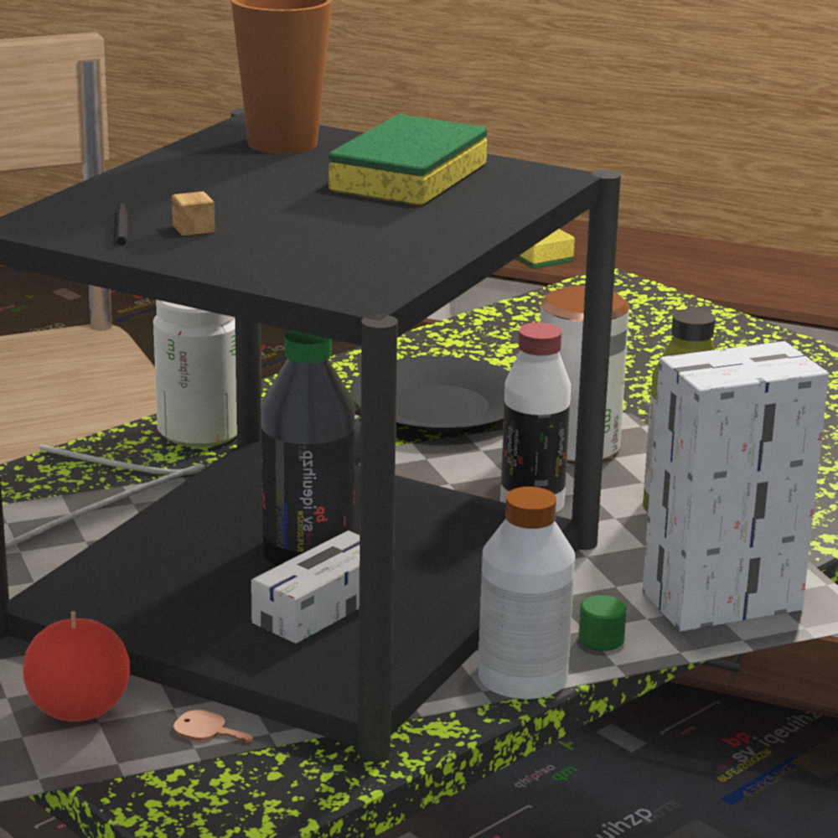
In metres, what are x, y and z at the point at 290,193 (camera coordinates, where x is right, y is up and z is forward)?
(-0.080, 0.140, 1.265)

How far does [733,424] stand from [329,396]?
10.10 inches

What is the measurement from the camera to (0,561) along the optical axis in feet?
4.173

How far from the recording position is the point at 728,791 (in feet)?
8.383

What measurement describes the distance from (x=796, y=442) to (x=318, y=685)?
1.113 feet

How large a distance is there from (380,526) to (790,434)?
0.311 m

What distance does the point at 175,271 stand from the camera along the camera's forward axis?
1.136 meters

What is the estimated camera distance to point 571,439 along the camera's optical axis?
1.532 metres

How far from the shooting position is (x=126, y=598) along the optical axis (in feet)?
4.294

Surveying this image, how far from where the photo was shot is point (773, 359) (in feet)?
4.246

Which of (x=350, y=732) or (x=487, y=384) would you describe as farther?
(x=487, y=384)

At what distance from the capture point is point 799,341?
1.782 metres

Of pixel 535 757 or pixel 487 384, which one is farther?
pixel 535 757

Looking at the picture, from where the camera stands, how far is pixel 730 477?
4.203 ft

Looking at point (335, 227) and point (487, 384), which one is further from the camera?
point (487, 384)

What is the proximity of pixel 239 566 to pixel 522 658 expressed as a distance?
0.224 meters

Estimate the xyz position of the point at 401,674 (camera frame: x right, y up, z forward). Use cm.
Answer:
(-1.0, -15.4, 123.2)
